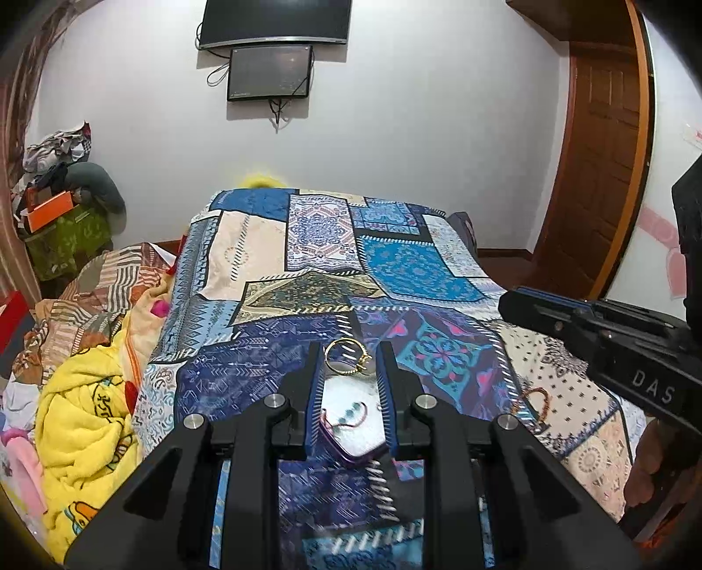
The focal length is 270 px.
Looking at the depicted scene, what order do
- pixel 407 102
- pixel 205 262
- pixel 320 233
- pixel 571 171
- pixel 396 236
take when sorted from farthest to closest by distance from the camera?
pixel 571 171
pixel 407 102
pixel 396 236
pixel 320 233
pixel 205 262

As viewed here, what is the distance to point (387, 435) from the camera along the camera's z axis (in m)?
0.077

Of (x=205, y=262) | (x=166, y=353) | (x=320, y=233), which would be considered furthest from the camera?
(x=320, y=233)

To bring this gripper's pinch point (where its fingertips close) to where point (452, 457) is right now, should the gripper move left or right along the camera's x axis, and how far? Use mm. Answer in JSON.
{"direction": "right", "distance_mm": 25}

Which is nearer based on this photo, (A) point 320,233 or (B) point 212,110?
(A) point 320,233

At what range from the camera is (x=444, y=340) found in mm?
325

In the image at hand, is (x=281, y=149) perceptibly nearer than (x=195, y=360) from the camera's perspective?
No

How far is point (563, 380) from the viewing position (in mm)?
255

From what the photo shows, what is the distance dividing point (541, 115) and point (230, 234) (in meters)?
2.162

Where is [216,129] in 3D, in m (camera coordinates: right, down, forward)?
(-0.680, -0.769, 1.067)

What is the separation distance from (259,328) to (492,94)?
1.829 meters

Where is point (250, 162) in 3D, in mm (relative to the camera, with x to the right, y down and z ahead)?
(-523, -616, 1218)

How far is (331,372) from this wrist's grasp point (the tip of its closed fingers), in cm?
13.4

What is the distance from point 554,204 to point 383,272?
6.290ft

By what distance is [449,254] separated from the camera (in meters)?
0.703

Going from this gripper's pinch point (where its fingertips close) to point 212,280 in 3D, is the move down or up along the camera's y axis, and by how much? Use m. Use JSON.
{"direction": "up", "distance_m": 0.039}

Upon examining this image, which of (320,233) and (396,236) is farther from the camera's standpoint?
(396,236)

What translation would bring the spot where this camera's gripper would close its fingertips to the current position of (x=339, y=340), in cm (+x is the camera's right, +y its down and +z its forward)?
(-1.4, 3.0, 16.8)

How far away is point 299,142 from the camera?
1.219m

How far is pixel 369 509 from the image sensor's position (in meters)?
0.157

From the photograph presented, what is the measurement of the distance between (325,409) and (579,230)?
6.847 ft

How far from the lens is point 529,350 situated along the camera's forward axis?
1.050 ft

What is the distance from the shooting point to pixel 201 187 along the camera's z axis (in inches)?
47.63

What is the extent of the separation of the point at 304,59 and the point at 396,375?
1.372 m

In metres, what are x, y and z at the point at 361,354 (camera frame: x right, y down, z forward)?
(0.011, 0.080, 0.293)

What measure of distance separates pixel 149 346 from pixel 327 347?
0.298 m

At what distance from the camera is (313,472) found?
185 millimetres
